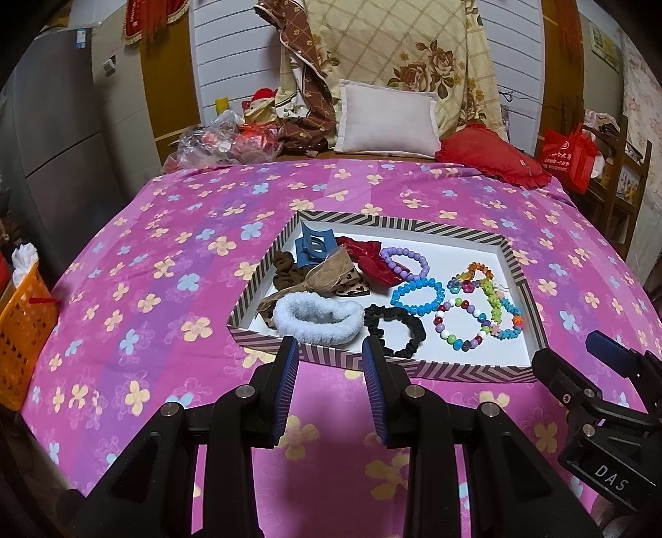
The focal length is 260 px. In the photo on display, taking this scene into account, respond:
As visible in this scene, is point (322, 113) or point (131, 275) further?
point (322, 113)

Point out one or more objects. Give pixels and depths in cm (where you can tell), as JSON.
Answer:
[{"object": "black scrunchie", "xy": [394, 329], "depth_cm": 25.9}, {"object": "orange basket", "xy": [22, 322]}, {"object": "red bow", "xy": [365, 256], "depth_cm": 28.9}, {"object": "red cushion", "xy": [492, 160], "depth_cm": 62.4}, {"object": "red bag", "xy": [569, 156]}, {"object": "white pillow", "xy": [387, 121], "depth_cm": 80.7}]

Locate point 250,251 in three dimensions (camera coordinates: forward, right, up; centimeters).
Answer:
(37.3, -12.2, 4.1)

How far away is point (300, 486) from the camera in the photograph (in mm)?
150

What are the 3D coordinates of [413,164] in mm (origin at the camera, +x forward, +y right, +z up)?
(613, 221, 305)

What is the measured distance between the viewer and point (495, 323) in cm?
24.7

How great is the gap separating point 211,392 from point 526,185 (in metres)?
0.885

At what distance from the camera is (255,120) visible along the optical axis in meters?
0.873

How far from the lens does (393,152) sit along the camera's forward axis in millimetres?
825

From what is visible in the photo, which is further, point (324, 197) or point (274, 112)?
point (274, 112)

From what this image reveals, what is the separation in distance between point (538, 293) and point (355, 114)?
878 millimetres

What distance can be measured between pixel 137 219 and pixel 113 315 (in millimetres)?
351

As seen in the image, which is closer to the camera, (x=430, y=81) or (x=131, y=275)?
(x=131, y=275)

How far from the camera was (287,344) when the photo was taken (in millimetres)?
113

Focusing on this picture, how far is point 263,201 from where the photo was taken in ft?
1.639

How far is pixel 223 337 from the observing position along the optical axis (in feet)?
0.855

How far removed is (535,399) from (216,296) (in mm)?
396

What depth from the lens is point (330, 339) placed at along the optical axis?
0.211 metres
